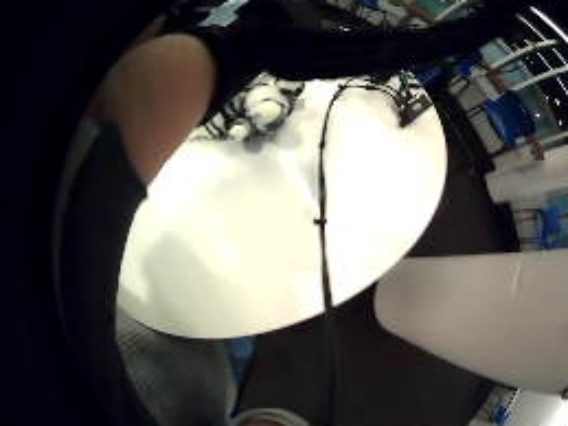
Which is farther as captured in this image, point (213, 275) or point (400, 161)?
point (400, 161)

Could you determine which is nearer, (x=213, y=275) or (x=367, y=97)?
(x=213, y=275)

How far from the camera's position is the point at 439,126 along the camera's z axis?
0.341 m

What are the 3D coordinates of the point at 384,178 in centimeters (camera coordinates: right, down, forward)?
(16.9, -6.3, 27.2)

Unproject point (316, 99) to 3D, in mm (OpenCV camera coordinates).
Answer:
(49, -226, 313)

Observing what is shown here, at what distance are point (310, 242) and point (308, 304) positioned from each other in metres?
0.078

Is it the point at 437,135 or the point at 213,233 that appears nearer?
the point at 213,233

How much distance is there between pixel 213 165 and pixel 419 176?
1.211 feet

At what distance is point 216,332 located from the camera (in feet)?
0.604

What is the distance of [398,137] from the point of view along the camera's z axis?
1.011 feet

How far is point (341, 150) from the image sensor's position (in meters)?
0.283

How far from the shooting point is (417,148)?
30.4cm

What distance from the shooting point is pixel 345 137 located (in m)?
0.293

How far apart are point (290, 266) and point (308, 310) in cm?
5.8

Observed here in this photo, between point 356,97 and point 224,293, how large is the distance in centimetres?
44.2

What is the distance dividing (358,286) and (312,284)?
6.4cm

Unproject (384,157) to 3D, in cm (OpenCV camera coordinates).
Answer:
(17.9, -11.0, 28.7)

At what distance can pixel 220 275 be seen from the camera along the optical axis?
8.19 inches

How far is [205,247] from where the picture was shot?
0.218m

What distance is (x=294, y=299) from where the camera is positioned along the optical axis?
20.0 cm

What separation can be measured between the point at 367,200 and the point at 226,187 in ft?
0.681
